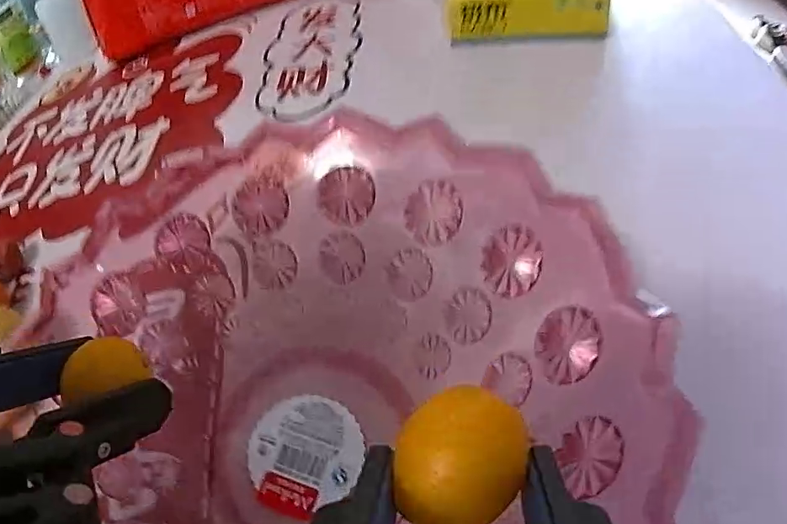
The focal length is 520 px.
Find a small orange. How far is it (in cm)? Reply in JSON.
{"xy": [459, 463], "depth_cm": 10.2}
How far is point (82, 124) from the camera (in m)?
0.363
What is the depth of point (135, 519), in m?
0.195
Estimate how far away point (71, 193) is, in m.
0.312
